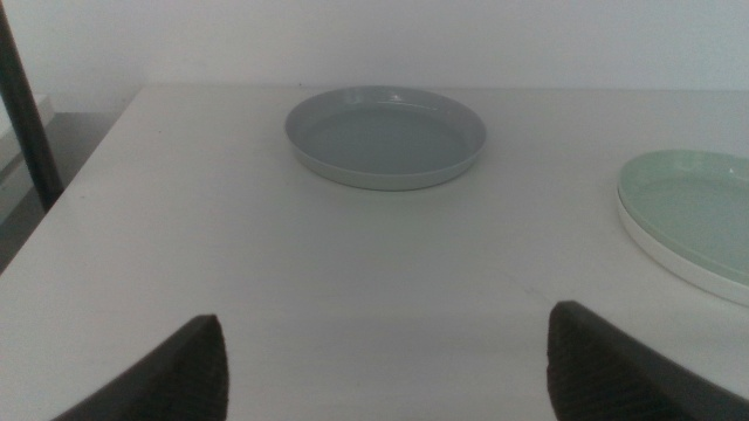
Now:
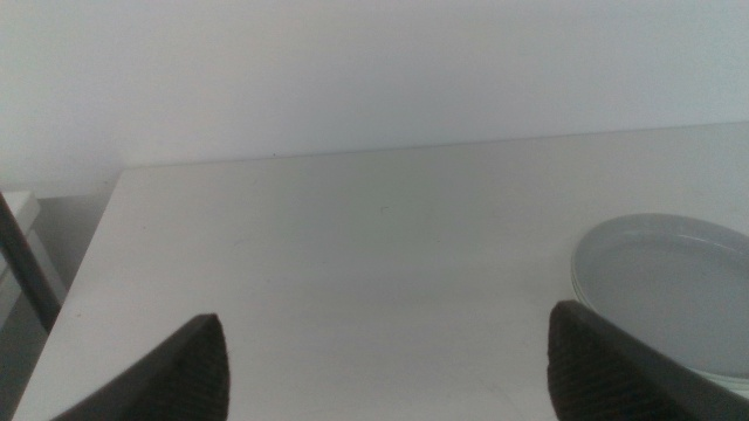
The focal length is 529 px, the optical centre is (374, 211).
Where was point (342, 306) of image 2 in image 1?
[364, 210]
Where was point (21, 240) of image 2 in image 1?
[29, 100]
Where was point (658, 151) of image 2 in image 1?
[705, 107]
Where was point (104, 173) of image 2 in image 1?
[123, 89]
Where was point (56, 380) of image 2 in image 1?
[50, 249]
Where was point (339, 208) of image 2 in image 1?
[366, 130]
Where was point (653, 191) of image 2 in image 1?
[702, 138]
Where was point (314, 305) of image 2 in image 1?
[334, 207]
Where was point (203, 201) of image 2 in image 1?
[222, 116]
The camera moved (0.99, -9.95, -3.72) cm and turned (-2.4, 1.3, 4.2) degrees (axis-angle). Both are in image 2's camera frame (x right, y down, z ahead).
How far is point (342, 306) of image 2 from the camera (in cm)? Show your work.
Same point in image 1: (364, 210)
Lens distortion: small
Corrected for the turn = (364, 210) rotated by (2.4, -1.3, -4.2) degrees = (351, 189)
Parallax in y = 189 - 306 = -117 px
Pixels from centre = 189 - 211 = -22 px
Depth = (focal length * move down - pixels from centre * move ahead) / parallax = (529 * (-9.95) - (-22) * (-3.72)) / (-117) = (-5263.55 - 81.84) / (-117) = -5345.39 / (-117) = 45.7 cm
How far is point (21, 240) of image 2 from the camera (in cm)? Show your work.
Same point in image 1: (29, 100)
Lens distortion: small
Corrected for the turn = (29, 100) rotated by (2.4, -1.3, -4.2) degrees = (0, 102)
Parallax in y = 102 - 240 = -138 px
Pixels from centre = 102 - 211 = -109 px
Depth = (focal length * move down - pixels from centre * move ahead) / parallax = (529 * (-9.95) - (-109) * (-3.72)) / (-138) = (-5263.55 - 405.48) / (-138) = -5669.03 / (-138) = 41.1 cm
